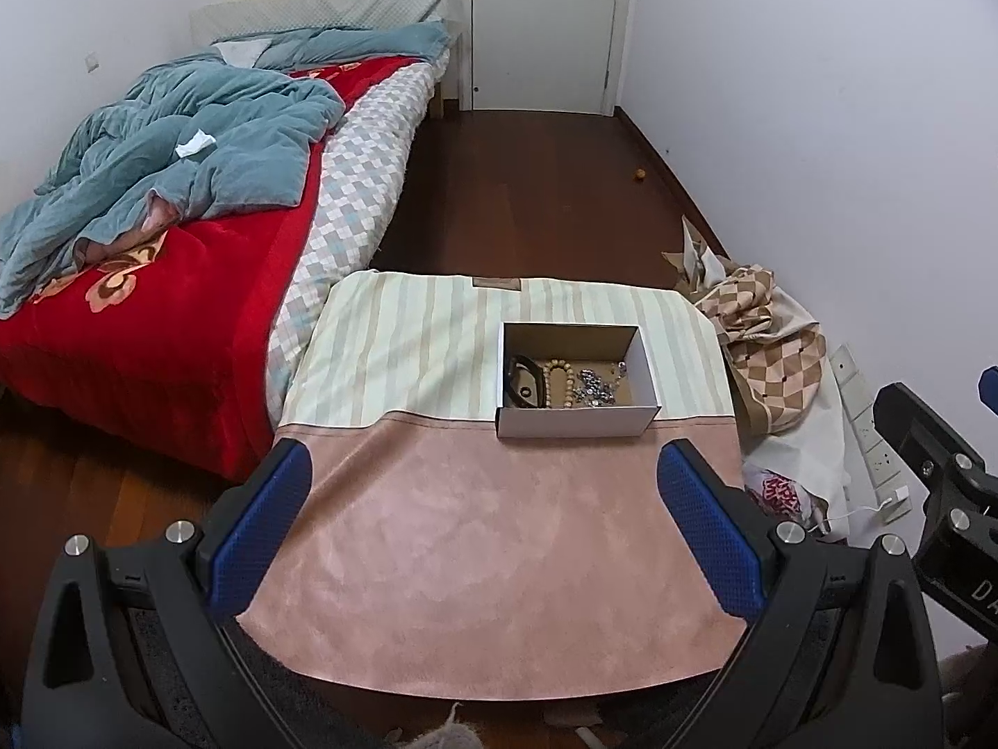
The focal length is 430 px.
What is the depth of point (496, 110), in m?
2.317
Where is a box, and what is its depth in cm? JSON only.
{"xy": [600, 349], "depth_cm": 54.1}
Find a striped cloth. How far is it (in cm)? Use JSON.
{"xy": [395, 342], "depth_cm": 57.1}
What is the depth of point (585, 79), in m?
2.166
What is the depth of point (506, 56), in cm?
207.4
